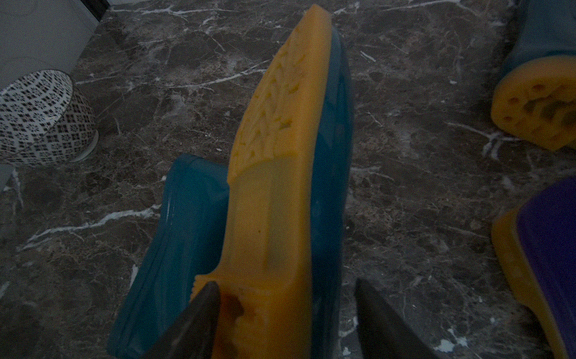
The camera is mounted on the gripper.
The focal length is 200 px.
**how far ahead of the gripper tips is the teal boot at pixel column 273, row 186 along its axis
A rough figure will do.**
12 millimeters

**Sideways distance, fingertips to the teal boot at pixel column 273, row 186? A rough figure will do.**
Left by 5 millimeters

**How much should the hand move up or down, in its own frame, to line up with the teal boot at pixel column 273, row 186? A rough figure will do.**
Up by 47 millimeters

